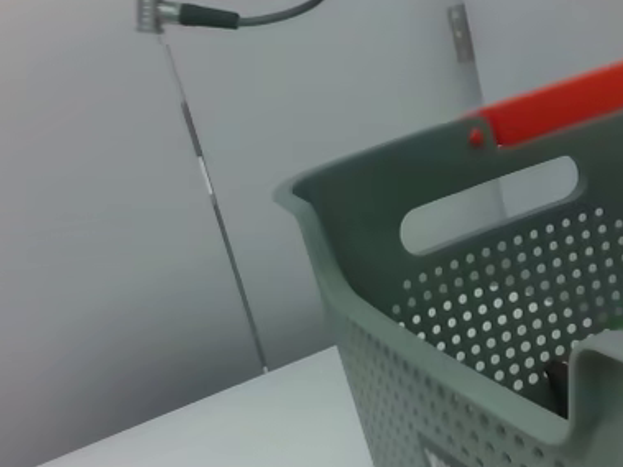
- Depth to the plain grey wall @ 17,216, please. (in centimetres) Digits only.
= 78.5
- Depth to the point at 512,347, please. (in centimetres) Digits only.
= 55.5
- Depth to the point at 548,290, please. (in centimetres) Digits only.
= 55.6
- Depth to the point at 318,13, please. (in centimetres) Digits only.
= 79.9
- Depth to the point at 324,188, please. (in centimetres) Digits only.
= 49.5
- Depth to the point at 323,45, please. (in centimetres) Digits only.
= 80.5
